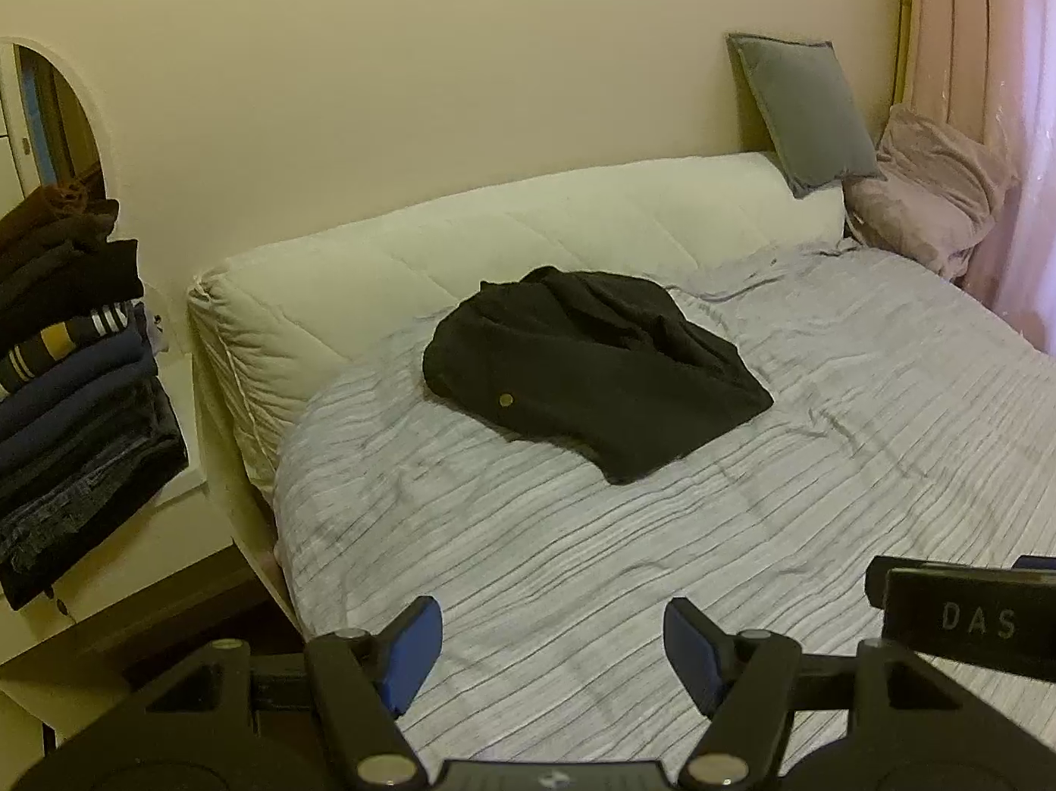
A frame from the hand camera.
Which way across the photo must the padded cream headboard at (x=443, y=236) be dragged so that it reaches the grey cushion at (x=803, y=109)? Answer right or left.
Right.
Which way in the image, up or down, should the robot move the black garment at (x=593, y=372) to put it at the padded cream headboard at (x=443, y=236)?
Up.
The small brass-coloured button at (x=506, y=399) is where the grey cushion at (x=803, y=109) needs to go. Does it have to move closer to the camera or farther from the camera?
Closer.
Destination is the black garment at (x=593, y=372). Moving the grey cushion at (x=803, y=109) there: closer to the camera or farther from the camera?
Closer.
Is the black garment at (x=593, y=372) narrow enough to fit between gripper fingers that open to 6.6 inches? Yes or no?
No.
Look at the small brass-coloured button at (x=506, y=399): is the grey cushion at (x=803, y=109) to its left or its right in the photo?
Right.
If the black garment at (x=593, y=372) stays put, which way does the grey cushion at (x=803, y=109) go to reach it, right or left?
Left.
